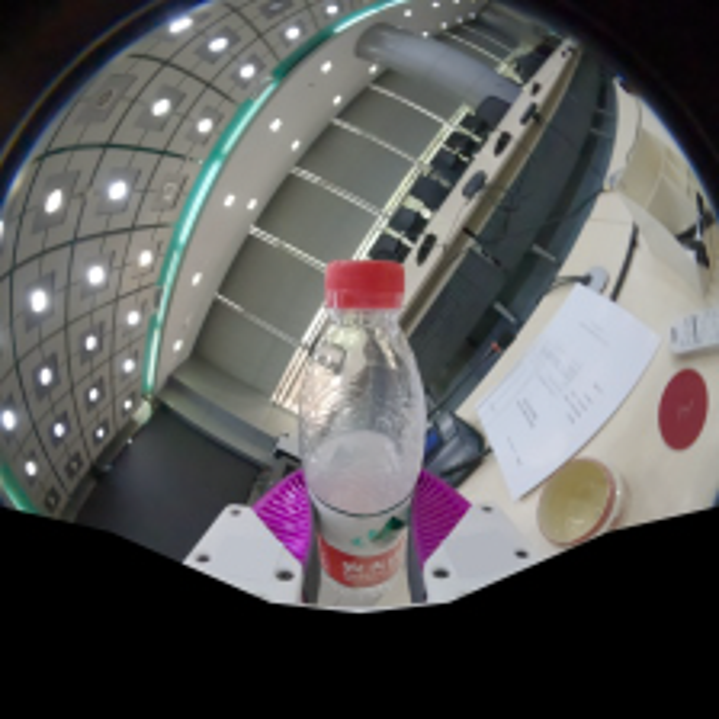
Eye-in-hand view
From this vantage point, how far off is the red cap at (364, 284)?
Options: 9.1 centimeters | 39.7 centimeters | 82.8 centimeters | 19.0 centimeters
9.1 centimeters
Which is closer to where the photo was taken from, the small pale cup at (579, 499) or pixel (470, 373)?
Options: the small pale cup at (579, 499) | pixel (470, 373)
the small pale cup at (579, 499)
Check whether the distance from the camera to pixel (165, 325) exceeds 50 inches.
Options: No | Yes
Yes
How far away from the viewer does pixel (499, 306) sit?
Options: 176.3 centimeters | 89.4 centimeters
176.3 centimeters
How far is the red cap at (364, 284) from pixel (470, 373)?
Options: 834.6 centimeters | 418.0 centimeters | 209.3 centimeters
209.3 centimeters
